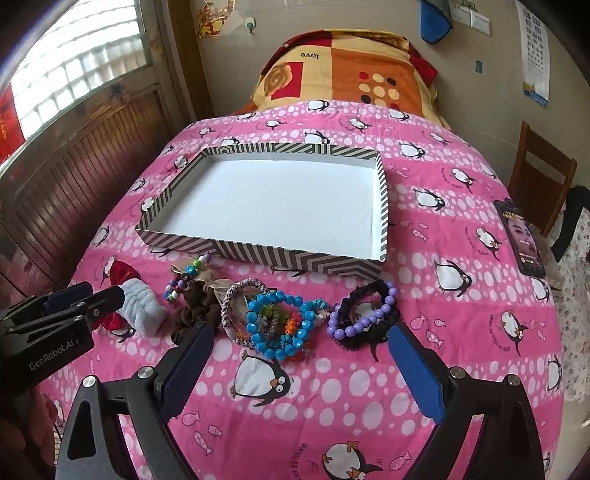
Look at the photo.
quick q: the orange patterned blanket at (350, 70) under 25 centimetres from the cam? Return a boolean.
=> false
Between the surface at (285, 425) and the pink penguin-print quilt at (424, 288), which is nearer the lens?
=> That would be the surface at (285, 425).
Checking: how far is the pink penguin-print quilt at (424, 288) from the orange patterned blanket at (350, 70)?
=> Looks like 60.9 centimetres.
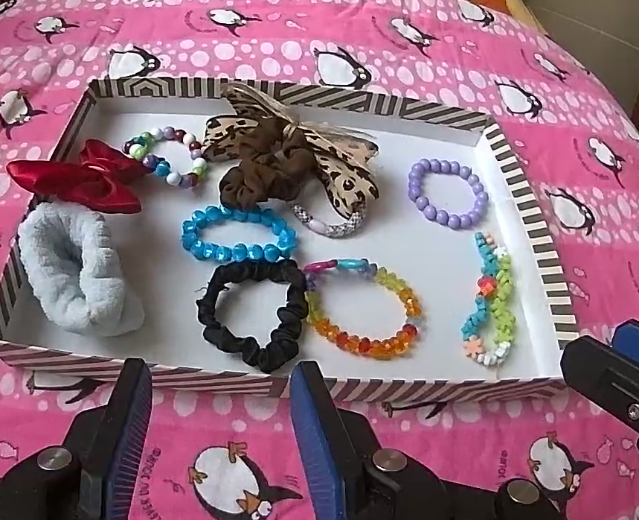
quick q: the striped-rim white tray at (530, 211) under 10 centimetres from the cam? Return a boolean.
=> false
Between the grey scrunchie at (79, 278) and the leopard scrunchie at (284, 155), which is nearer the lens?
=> That would be the grey scrunchie.
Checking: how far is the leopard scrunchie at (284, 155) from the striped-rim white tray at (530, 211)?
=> Looks like 18.2 centimetres.
